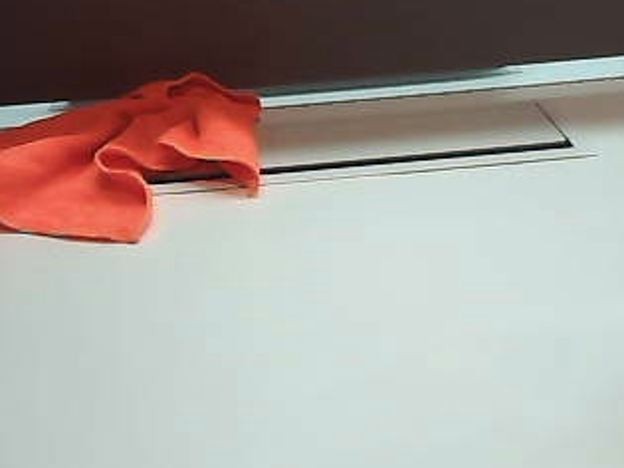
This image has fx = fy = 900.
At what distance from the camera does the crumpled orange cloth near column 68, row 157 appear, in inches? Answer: Somewhere near 23.8 inches.
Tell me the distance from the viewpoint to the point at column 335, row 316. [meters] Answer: Roughly 0.438 meters.
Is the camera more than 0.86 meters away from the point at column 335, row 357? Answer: No.
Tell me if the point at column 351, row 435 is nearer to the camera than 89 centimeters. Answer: Yes.
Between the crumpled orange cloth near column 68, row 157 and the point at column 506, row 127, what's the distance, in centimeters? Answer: It's about 30.4 centimeters.
